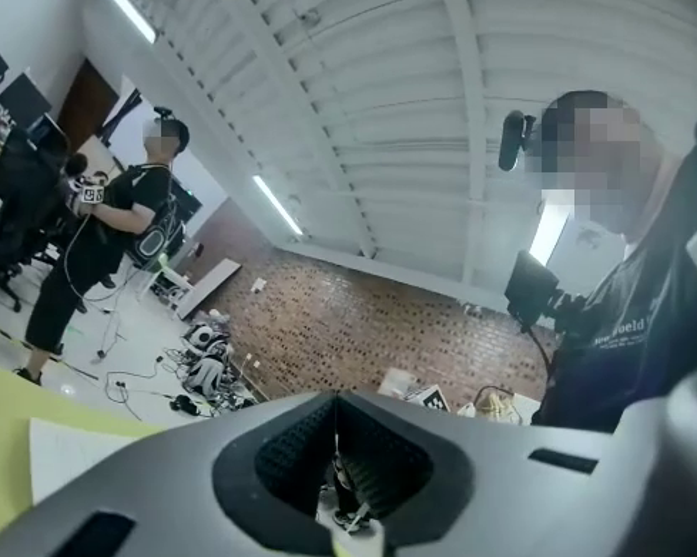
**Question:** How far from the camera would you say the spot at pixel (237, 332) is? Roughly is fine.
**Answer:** 3.7 meters

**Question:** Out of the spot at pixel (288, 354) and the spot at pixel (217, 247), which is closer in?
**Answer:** the spot at pixel (288, 354)

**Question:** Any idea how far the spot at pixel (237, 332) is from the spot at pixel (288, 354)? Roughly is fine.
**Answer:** 1.3 meters

